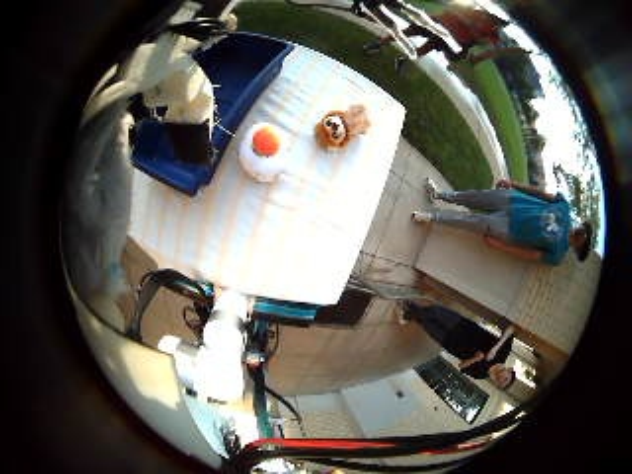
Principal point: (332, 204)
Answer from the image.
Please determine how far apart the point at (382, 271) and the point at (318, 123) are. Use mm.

roughly 1463 mm

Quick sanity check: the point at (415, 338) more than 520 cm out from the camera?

nope

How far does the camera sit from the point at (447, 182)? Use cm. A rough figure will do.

The depth is 156 cm.

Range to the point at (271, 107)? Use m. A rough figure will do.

Somewhere near 0.27 m.

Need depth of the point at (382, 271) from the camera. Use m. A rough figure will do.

Close to 1.41 m.

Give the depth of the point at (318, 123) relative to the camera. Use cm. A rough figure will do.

Close to 30 cm.

